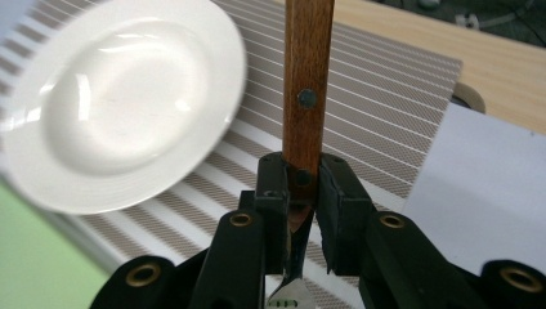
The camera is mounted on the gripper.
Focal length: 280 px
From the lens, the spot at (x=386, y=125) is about 22 centimetres away.
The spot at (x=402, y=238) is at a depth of 6 centimetres.
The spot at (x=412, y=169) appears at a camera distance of 20 centimetres.
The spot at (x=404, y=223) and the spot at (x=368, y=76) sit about 20 centimetres from each other.
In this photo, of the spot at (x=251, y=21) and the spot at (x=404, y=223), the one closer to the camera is the spot at (x=404, y=223).
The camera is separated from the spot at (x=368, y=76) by 24 centimetres.
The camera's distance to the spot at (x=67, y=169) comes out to 22 centimetres.
